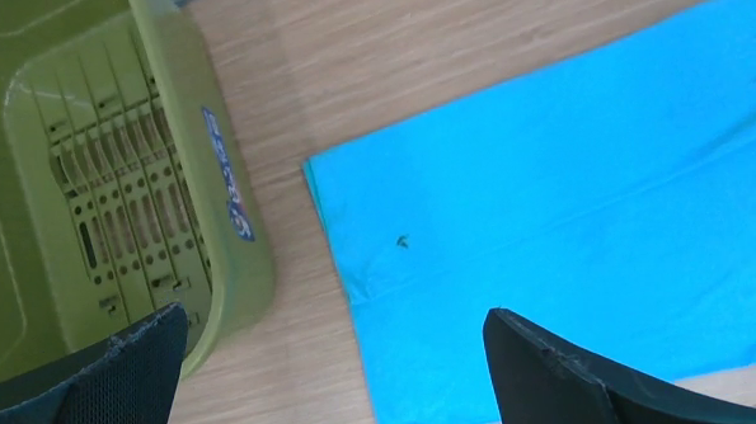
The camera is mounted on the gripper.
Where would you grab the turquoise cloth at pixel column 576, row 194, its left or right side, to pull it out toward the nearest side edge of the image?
Right.
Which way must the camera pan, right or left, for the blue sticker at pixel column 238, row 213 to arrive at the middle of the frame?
Left.
